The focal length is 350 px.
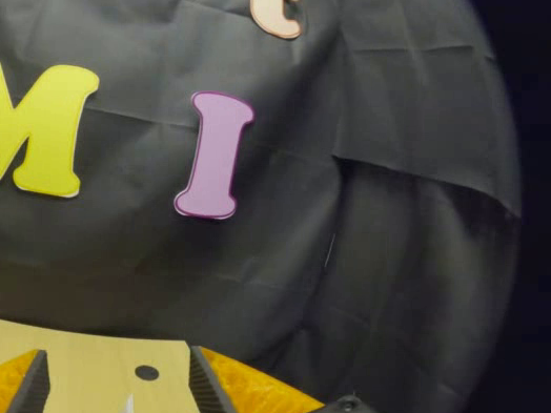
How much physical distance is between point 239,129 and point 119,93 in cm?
30.9

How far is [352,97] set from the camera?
1080 mm

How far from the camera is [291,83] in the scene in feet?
3.11

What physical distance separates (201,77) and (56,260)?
62.2 cm

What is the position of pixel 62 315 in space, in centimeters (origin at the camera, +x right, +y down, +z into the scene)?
(-49.9, 30.9, 68.5)

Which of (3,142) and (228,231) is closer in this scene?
(3,142)

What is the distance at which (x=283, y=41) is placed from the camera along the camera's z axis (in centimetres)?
93.5

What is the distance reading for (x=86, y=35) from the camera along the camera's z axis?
651 millimetres

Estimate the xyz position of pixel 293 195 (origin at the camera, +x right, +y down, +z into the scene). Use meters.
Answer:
(0.055, -0.035, 0.997)

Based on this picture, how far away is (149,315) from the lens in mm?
804

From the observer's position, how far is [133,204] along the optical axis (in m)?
0.73

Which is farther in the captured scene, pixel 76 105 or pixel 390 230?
pixel 390 230

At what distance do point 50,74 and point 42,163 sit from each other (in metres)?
0.25

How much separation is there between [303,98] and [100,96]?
1.922 ft

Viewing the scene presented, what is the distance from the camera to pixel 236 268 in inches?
36.31

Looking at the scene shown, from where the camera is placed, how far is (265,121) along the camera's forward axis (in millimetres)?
908

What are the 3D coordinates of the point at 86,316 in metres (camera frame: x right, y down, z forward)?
(-0.446, 0.314, 0.717)

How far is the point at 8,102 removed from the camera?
0.57 m

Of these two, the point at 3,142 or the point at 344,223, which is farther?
the point at 344,223

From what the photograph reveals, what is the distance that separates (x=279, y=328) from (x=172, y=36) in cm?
98.2

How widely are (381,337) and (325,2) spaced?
3.892 ft
